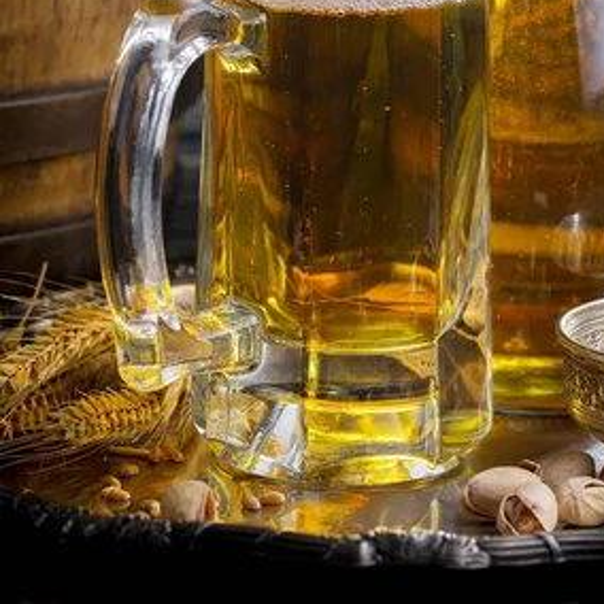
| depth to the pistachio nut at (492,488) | 0.841 m. |
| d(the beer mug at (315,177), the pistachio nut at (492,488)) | 0.091 m. |
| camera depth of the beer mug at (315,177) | 0.845 m. |
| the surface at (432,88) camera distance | 0.853 m. |
